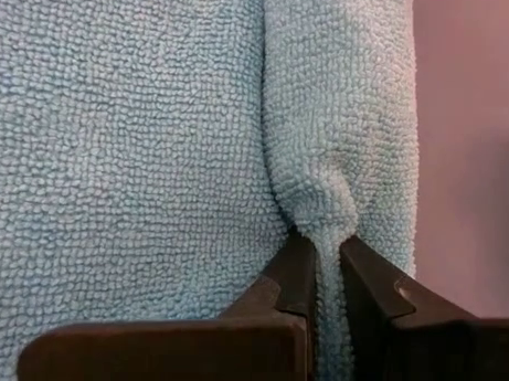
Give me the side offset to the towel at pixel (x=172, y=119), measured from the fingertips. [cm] About 4.2 centimeters left.
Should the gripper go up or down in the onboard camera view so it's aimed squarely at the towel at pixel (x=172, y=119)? It has to go up to point at the towel at pixel (x=172, y=119).
